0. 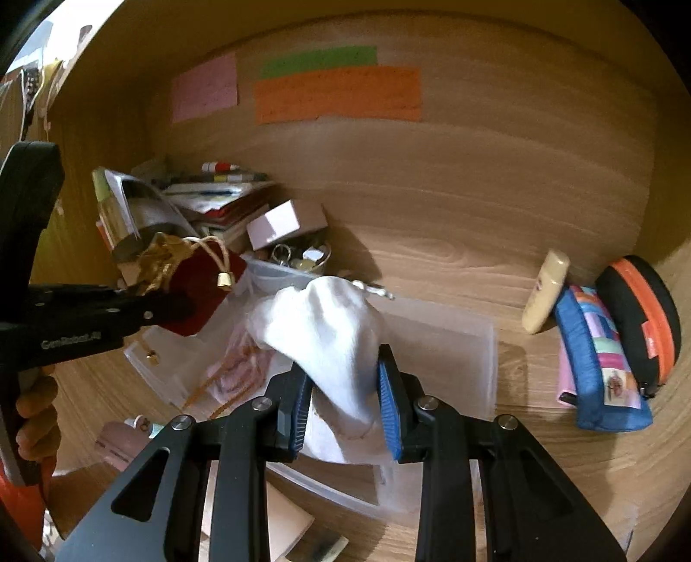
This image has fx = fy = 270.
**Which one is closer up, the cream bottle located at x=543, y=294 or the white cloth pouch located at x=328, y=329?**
the white cloth pouch

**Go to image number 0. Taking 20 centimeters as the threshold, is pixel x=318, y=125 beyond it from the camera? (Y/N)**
Y

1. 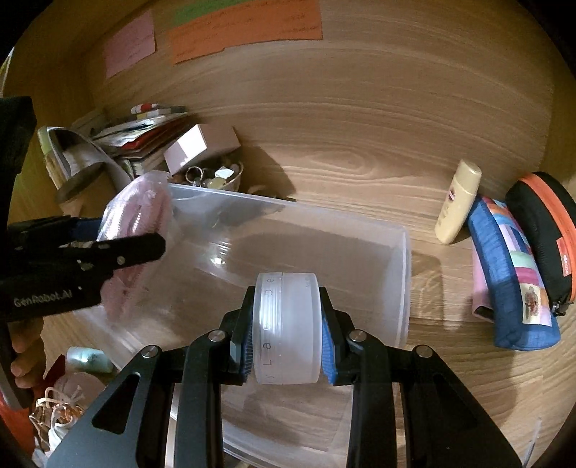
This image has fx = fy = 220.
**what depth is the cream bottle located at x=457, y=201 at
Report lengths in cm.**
18.2 centimeters

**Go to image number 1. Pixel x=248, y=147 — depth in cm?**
27.8 centimeters

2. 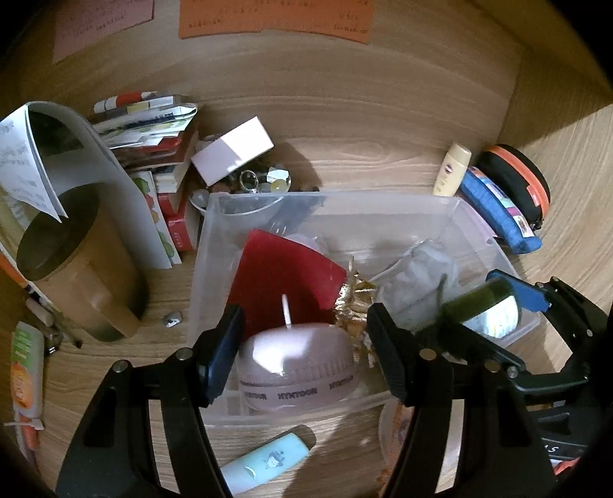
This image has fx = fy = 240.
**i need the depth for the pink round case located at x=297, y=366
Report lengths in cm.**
8.6 centimeters

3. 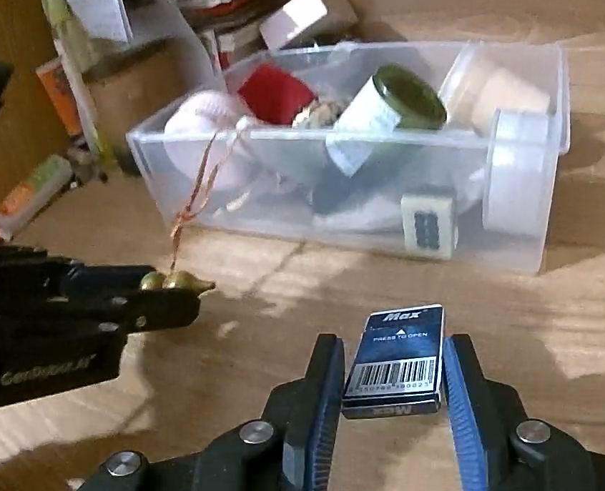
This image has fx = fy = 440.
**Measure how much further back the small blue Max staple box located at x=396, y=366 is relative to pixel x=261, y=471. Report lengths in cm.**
4.7 centimeters

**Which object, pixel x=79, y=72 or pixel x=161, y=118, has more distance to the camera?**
pixel x=79, y=72

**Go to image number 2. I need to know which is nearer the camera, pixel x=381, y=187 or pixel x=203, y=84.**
pixel x=203, y=84

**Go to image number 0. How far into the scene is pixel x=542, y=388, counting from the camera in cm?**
19.9 centimeters

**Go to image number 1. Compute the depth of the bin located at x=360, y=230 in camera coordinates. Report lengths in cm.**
15.7 centimeters

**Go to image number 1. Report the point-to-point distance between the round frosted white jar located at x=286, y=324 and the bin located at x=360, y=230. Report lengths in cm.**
9.7 centimeters

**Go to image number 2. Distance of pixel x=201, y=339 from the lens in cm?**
8.2 centimeters

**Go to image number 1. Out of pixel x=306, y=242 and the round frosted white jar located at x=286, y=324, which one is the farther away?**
pixel x=306, y=242

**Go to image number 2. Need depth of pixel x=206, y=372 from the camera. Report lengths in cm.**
6.7 centimeters

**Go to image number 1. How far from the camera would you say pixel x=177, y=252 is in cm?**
23.9 centimeters

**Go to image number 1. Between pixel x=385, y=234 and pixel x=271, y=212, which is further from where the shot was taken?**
pixel x=271, y=212

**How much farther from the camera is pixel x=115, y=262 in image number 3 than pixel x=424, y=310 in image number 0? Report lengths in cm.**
9.3 centimeters

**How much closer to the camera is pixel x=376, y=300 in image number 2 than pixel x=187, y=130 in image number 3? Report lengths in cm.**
9.7 centimeters

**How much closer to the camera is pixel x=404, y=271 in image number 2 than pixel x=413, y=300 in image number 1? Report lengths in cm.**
2.8 centimeters

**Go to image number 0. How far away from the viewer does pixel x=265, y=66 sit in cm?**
23.7 centimeters

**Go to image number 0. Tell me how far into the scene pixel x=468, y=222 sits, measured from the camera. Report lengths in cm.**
27.4 centimeters

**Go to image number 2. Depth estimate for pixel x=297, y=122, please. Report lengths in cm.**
24.9 centimeters

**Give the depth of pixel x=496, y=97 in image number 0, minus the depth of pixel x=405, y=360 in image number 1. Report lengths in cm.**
12.0 centimeters

